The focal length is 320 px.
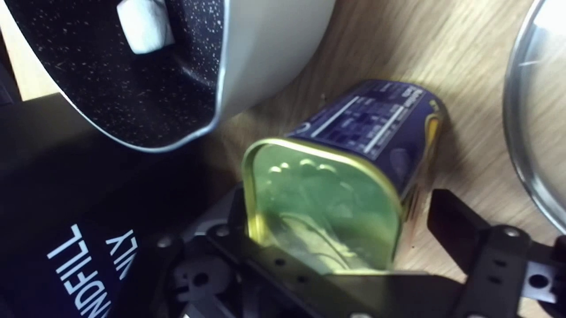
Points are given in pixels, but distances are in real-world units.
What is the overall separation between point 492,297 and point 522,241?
4.7 cm

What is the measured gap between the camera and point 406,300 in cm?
8.6

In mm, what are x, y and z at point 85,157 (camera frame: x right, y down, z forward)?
(-115, -2, 189)

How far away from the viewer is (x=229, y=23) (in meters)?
0.095

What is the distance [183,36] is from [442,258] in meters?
0.207

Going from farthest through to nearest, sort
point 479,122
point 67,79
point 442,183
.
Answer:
point 67,79 → point 442,183 → point 479,122

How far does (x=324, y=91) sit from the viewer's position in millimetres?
178

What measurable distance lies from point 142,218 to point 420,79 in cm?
19.2

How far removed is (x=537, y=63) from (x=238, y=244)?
4.79 inches

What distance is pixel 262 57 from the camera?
0.391 ft

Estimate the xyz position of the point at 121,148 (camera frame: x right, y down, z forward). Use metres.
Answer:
(-0.102, -0.008, 0.205)

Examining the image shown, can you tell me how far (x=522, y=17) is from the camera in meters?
0.117

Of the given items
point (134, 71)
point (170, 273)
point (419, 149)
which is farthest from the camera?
point (134, 71)

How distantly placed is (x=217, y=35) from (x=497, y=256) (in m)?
0.176

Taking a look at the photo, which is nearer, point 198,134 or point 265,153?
point 265,153

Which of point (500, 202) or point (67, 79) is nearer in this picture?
point (500, 202)

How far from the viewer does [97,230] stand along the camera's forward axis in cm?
19.4

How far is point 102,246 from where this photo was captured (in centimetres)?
20.1

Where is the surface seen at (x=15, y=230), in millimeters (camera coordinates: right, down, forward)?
(-129, 34, 157)

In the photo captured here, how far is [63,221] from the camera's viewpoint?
0.175 meters

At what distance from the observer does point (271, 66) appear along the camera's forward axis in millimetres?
130

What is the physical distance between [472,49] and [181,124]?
0.144 metres

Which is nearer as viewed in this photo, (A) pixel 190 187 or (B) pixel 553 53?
(B) pixel 553 53
